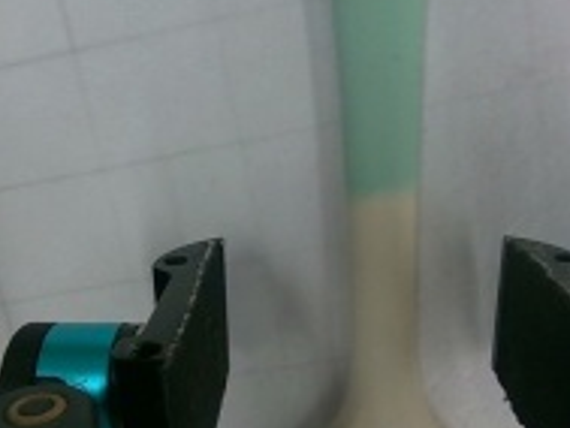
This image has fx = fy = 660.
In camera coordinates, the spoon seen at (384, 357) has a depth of 11 cm.
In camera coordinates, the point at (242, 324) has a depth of 11 cm.
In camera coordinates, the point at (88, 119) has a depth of 11 cm.
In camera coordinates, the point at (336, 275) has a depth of 11 cm.
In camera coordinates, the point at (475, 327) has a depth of 11 cm.
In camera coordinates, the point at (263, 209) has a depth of 11 cm.
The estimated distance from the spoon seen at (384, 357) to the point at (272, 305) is 2 cm.
